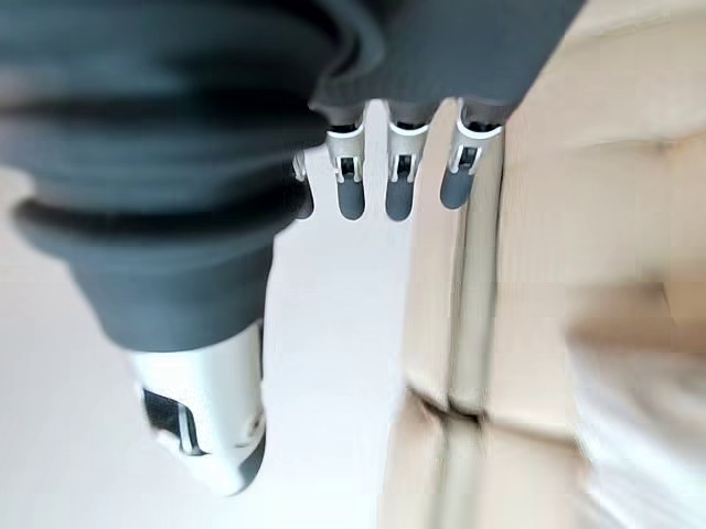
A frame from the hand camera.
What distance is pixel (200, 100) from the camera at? Looks like 4.4 centimeters.
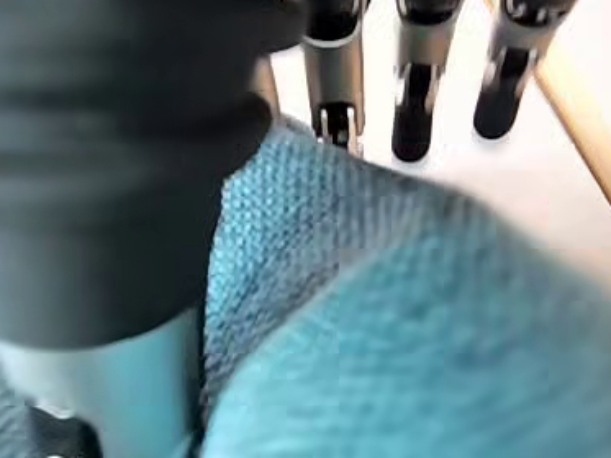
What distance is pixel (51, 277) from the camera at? Looks like 6.1 centimeters.
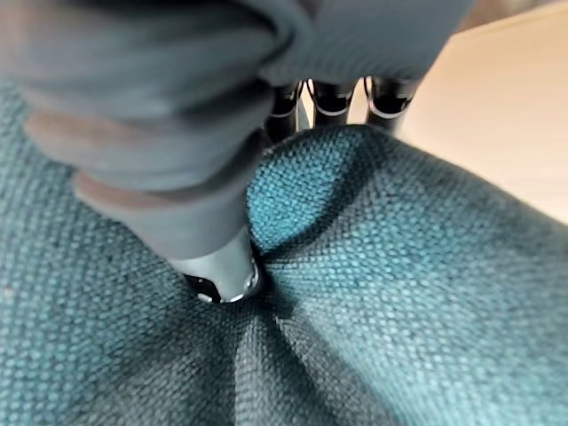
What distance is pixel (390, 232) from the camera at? Looks like 7.2 centimeters.
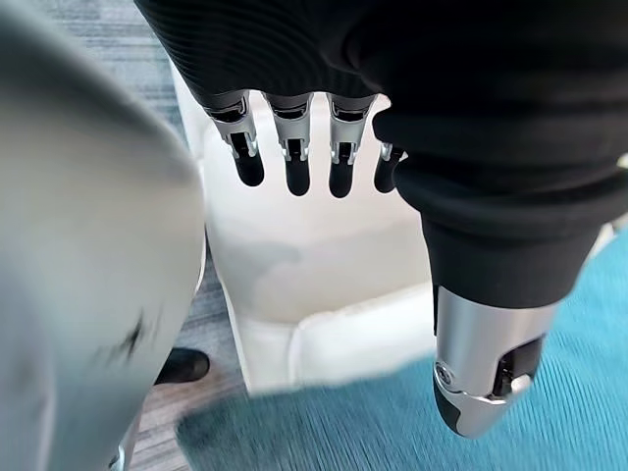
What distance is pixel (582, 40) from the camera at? Looks like 4.0 centimeters.
